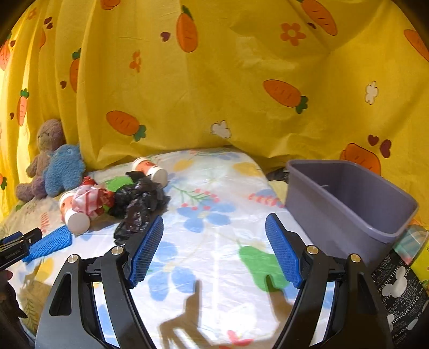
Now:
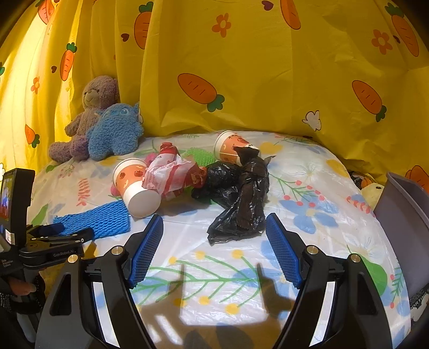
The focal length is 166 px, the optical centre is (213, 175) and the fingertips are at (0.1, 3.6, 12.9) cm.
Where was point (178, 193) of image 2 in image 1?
[99, 213]
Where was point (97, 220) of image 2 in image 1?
[51, 240]
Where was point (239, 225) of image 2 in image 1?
[131, 230]
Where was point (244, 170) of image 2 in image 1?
[133, 189]
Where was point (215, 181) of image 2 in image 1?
[121, 200]
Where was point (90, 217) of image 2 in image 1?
[47, 239]
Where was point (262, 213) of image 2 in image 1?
[151, 219]
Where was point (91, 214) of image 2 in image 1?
[48, 237]
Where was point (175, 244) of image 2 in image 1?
[96, 250]
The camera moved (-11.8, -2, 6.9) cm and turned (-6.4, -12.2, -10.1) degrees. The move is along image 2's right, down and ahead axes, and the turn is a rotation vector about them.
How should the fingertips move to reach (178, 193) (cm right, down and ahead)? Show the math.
Same point in image 1: (99, 213)
Lens distortion: too large to triangulate
Depth by eye: about 23.4 cm
Right of the camera: about -5.1 cm
Down from the camera: about 2.6 cm
Offset = (right, down, depth) - fingertips = (-5.1, 2.6, 23.4) - (0.1, 3.6, 12.9) = (-5.2, -1.0, 10.5) cm
Between the fingers? no
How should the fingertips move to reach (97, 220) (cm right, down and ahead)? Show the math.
Same point in image 1: (51, 240)
Lens distortion: too large to triangulate
Depth by eye: about 21.1 cm
Right of the camera: about -18.6 cm
Down from the camera: about 7.1 cm
Offset = (right, down, depth) - fingertips = (-18.6, 7.1, 21.1) - (0.1, 3.6, 12.9) = (-18.7, 3.5, 8.2) cm
Between the fingers? no
